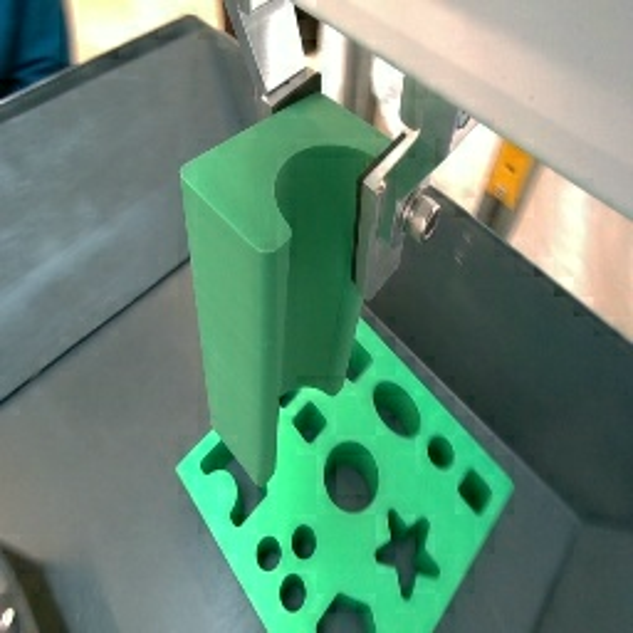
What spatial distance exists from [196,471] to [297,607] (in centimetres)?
13.2

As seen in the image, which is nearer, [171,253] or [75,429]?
[75,429]

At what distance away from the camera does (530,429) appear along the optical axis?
16.20 inches

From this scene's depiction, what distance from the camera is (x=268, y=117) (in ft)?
0.422

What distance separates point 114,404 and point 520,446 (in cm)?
46.4

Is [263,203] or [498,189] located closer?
[263,203]

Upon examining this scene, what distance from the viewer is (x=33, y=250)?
1.428ft

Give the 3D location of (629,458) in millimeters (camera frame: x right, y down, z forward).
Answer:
(293, 98, 350)

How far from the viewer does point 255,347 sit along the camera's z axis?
12.4 centimetres

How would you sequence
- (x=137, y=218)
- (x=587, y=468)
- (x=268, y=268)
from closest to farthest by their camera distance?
(x=268, y=268) → (x=587, y=468) → (x=137, y=218)

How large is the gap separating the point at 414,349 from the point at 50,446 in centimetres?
43.3

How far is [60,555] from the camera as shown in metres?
0.375

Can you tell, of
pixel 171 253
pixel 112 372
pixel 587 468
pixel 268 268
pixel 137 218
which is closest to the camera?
pixel 268 268

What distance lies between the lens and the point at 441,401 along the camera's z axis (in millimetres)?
464

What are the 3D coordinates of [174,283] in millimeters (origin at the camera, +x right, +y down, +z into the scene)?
(-187, -34, 533)

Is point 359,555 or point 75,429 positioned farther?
point 75,429

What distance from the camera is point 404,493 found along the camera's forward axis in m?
0.362

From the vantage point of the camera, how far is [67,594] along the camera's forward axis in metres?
0.360

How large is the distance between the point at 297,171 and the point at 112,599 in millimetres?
378

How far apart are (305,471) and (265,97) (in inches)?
11.46

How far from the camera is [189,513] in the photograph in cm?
39.6

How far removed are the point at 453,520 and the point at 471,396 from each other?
0.136m

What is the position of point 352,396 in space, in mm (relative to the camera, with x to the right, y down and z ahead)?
(45, 63, 405)
